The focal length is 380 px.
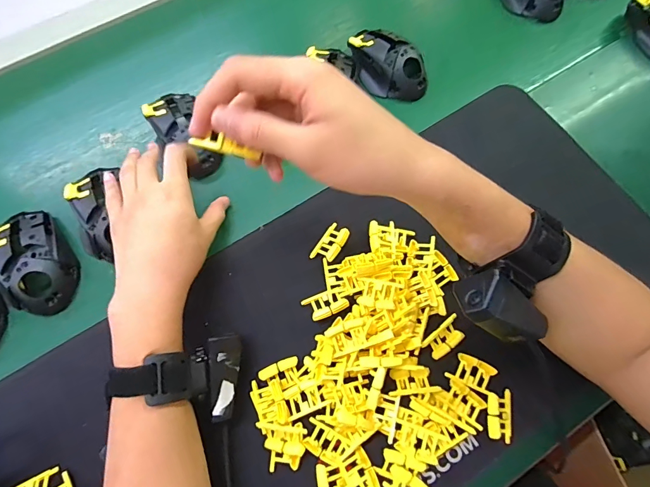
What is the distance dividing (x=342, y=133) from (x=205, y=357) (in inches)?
8.54

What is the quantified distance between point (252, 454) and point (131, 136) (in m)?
0.38

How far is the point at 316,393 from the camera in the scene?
0.33 meters

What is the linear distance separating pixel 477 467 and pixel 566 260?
0.660 feet

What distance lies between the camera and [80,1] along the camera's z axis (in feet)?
1.80

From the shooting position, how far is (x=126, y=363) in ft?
0.92

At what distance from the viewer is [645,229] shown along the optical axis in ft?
1.31

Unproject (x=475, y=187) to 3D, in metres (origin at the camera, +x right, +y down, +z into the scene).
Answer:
(0.094, -0.035, 0.236)

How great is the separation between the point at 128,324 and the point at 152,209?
98 millimetres

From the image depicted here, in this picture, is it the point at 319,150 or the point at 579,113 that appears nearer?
the point at 319,150

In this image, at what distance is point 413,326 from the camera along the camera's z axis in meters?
0.35

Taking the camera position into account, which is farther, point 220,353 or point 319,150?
point 220,353

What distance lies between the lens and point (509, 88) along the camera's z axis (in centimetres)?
45.4

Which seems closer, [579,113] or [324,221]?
[324,221]

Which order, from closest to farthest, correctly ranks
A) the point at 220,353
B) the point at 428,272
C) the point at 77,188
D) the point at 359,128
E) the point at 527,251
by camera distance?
the point at 359,128 < the point at 527,251 < the point at 220,353 < the point at 428,272 < the point at 77,188

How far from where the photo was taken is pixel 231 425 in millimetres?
331

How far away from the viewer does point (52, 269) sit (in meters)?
0.38

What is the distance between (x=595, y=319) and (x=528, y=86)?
32.9 centimetres

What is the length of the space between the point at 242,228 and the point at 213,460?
22.3cm

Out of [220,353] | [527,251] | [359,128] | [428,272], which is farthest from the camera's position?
[428,272]

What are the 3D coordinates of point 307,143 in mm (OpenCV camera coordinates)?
(-10, -59, 223)

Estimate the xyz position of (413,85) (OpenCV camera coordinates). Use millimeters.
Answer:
(106, -189, 452)

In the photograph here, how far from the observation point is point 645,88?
17.76 inches
